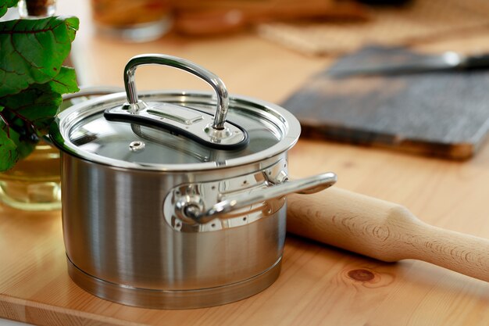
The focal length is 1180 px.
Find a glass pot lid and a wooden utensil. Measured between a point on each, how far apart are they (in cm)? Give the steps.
Glass pot lid: at (174, 125), depth ≈ 82.1 cm
Wooden utensil: at (383, 232), depth ≈ 85.9 cm
Difference in the image plane ≈ 16.9 cm
Depth difference = 85.9 − 82.1 = 3.8 cm
Total distance = √(difference in the image plane² + depth difference²) = √(16.9² + 3.8²) = 17.3 cm
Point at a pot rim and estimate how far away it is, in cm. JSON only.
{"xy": [119, 97], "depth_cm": 88.9}
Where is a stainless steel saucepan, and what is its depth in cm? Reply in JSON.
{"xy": [176, 191], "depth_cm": 76.3}
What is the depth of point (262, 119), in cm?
86.5
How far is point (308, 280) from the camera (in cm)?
85.9
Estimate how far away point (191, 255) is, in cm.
78.3
